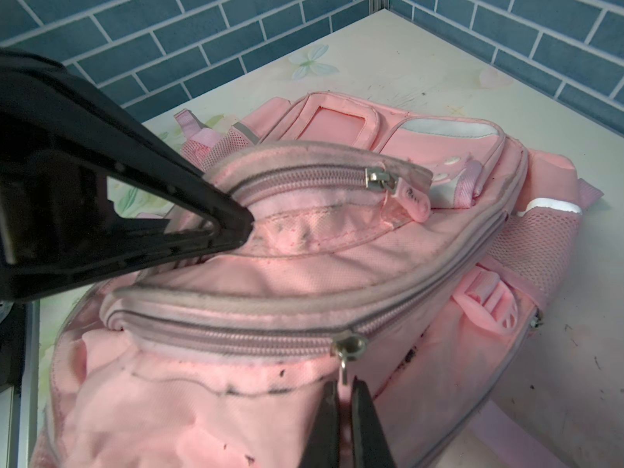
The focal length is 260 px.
[INFO] the spot at (x=59, y=418) distance to camera: 5.2 inches
[INFO] depth of the spot at (x=359, y=257): 4.3 inches
[INFO] shallower of the spot at (x=144, y=412) and the spot at (x=484, y=128): the spot at (x=144, y=412)
